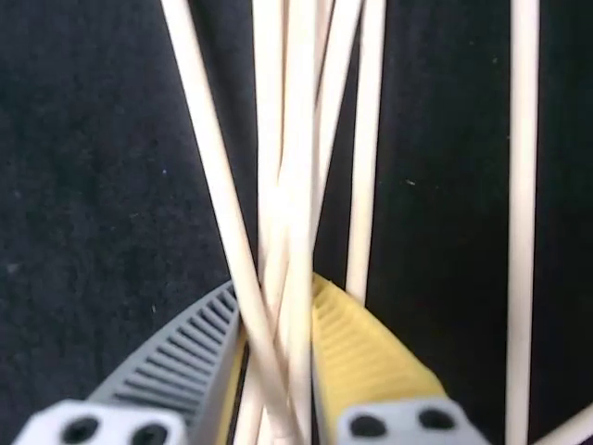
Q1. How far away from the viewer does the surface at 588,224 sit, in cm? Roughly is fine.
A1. 13 cm

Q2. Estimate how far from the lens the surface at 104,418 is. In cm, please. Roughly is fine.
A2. 7 cm

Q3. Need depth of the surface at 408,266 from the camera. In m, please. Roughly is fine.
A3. 0.13 m

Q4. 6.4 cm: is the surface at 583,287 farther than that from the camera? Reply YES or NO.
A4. YES

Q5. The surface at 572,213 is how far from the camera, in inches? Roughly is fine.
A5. 5 in

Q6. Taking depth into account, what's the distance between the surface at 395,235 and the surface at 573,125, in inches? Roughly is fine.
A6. 2 in

